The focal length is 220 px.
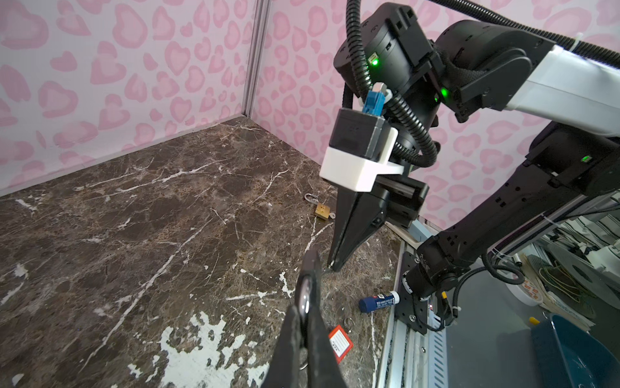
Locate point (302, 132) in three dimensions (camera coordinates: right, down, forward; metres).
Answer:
(0.004, -0.227, 0.862)

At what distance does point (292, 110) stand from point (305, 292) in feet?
2.679

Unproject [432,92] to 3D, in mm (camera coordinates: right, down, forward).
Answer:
(138, -99, 228)

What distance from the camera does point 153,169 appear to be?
530 millimetres

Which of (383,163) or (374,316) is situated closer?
(383,163)

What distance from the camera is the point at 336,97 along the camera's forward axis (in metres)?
0.746

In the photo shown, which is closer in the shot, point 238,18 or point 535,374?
point 535,374

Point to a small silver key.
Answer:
(332, 216)

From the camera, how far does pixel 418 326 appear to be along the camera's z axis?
0.462 m

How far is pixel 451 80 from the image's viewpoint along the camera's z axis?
0.654 ft

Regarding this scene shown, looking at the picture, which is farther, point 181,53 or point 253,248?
point 181,53

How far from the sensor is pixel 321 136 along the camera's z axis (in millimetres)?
835

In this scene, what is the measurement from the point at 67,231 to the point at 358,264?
0.578m

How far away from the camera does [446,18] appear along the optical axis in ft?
1.784

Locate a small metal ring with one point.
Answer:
[348, 321]

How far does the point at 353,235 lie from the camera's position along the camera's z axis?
0.671 ft

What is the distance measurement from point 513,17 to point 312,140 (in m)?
0.602

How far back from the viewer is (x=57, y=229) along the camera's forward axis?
1.224 feet

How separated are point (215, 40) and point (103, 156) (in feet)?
1.383
